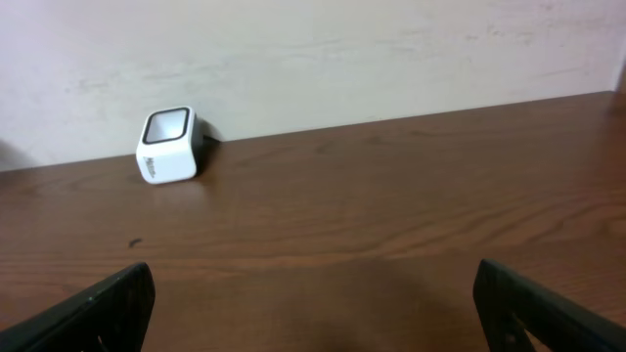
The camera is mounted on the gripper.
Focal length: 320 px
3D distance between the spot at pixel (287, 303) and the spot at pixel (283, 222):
115 millimetres
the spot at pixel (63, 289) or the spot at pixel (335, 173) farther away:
The spot at pixel (335, 173)
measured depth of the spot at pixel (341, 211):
382 millimetres
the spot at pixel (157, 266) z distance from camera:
350 millimetres
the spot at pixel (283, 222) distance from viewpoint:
383 millimetres
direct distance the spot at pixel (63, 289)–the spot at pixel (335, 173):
349 millimetres
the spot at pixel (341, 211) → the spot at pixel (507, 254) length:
173 millimetres
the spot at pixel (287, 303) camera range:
284 millimetres
